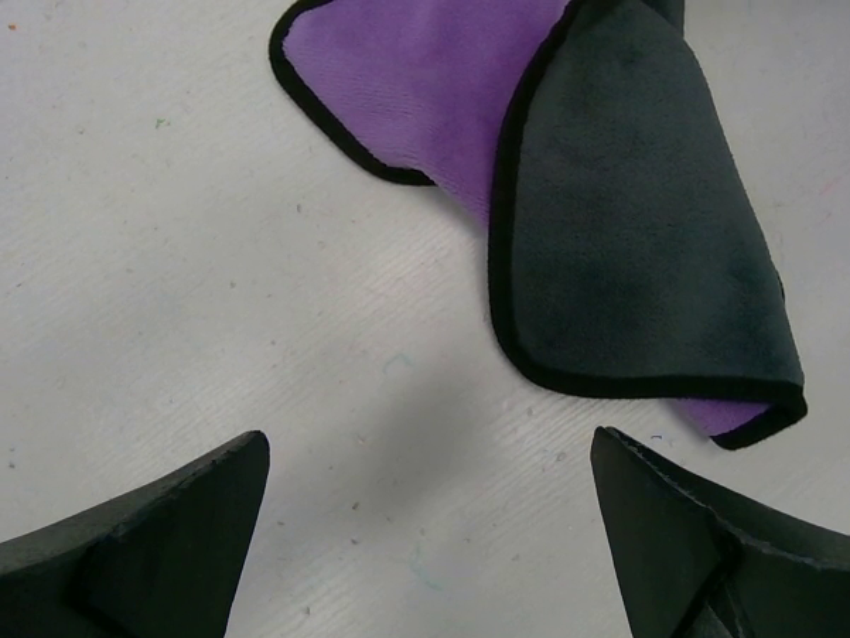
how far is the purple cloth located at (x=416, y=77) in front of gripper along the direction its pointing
169 mm in the pointing direction.
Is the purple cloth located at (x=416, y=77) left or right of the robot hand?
The answer is left.
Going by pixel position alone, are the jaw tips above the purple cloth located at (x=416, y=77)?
No.
